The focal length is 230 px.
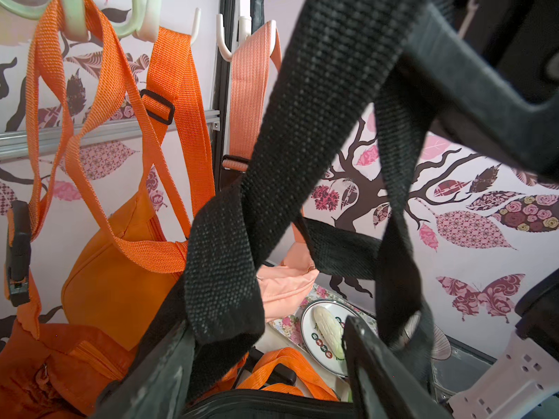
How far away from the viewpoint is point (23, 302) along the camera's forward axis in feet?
0.53

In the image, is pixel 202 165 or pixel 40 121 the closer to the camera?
pixel 202 165

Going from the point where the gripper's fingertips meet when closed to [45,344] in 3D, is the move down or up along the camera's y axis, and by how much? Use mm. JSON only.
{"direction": "down", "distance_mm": 67}

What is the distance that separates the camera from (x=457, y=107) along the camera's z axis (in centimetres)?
6.4

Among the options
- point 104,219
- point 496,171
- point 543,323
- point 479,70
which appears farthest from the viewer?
point 496,171

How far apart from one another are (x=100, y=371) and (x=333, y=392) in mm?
470

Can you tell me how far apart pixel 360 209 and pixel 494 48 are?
0.66m

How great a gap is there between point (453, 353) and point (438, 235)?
33.5 cm

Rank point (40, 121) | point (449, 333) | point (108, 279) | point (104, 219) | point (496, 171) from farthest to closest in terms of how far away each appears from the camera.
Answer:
point (449, 333)
point (496, 171)
point (40, 121)
point (108, 279)
point (104, 219)

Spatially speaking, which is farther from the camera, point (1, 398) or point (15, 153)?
point (15, 153)

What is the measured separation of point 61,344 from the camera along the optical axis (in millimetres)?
217

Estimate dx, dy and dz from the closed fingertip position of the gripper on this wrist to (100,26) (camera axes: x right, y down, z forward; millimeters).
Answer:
(-95, -143, 25)

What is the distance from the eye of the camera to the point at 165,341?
0.08 meters

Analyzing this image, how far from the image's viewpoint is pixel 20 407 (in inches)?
8.35

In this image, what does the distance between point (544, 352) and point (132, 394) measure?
1.519 feet

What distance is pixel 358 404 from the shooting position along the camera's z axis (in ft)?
0.29

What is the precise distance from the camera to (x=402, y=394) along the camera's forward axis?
0.06 metres

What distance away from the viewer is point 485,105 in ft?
0.21

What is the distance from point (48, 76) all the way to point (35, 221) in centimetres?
9.1

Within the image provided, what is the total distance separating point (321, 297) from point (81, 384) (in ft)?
2.08

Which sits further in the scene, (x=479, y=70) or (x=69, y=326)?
(x=69, y=326)

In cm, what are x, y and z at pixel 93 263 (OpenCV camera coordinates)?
(-22.6, 6.1, 27.4)

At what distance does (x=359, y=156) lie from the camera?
0.67 metres

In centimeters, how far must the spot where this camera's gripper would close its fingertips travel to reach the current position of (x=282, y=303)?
30.3

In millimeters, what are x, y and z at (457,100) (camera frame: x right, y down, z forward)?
(46, -26, 62)

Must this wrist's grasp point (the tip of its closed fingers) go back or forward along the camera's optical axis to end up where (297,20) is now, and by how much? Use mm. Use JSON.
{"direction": "back", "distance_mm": 47}

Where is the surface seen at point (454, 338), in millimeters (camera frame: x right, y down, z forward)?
(527, 366, 757)
